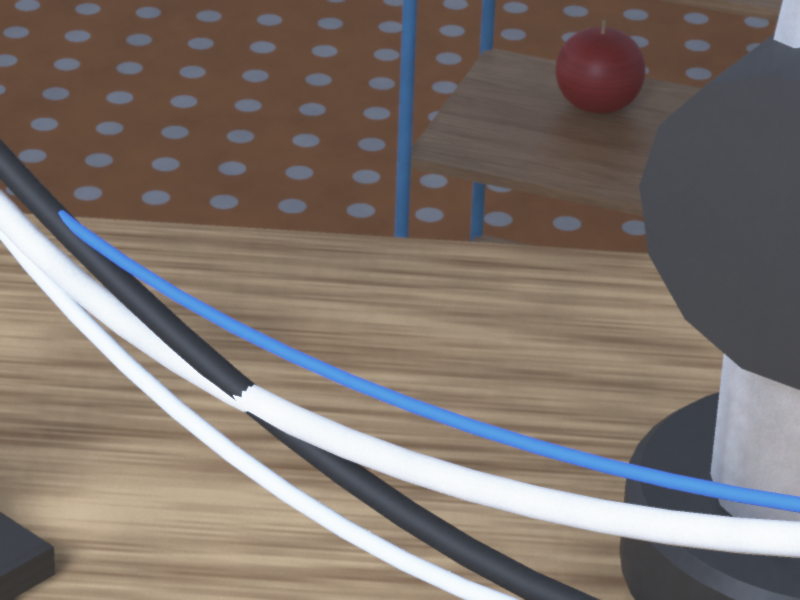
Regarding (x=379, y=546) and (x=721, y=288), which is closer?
(x=379, y=546)

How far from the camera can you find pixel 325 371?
67.0 cm

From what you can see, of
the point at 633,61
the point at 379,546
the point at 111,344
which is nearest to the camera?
the point at 379,546

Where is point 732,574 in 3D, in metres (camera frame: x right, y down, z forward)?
(0.099, 0.082, 0.833)

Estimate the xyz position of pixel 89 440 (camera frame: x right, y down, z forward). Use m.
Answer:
(-0.104, 0.047, 0.942)

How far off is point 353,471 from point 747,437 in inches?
7.81

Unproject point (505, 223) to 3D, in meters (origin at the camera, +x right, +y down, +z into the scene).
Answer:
(0.089, -0.065, 2.368)

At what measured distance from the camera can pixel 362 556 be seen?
0.892 metres

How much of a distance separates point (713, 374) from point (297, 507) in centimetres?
32.2

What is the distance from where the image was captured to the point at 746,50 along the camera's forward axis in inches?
104.61

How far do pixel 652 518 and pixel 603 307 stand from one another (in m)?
0.417

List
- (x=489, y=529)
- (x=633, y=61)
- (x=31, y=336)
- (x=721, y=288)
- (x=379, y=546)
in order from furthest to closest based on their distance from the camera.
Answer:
(x=633, y=61)
(x=31, y=336)
(x=489, y=529)
(x=721, y=288)
(x=379, y=546)

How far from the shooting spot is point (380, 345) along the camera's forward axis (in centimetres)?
99.7

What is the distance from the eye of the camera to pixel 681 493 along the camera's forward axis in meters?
0.867

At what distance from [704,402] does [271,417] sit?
10.11 inches

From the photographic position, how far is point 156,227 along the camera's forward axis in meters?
1.062

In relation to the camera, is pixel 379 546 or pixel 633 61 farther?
pixel 633 61

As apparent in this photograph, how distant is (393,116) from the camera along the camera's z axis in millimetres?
2523

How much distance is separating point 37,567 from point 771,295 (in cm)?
24.6

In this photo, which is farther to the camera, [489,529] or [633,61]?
[633,61]

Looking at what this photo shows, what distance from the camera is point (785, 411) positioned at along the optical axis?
823mm

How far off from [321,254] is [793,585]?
0.928 ft

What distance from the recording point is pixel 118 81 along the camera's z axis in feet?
8.411
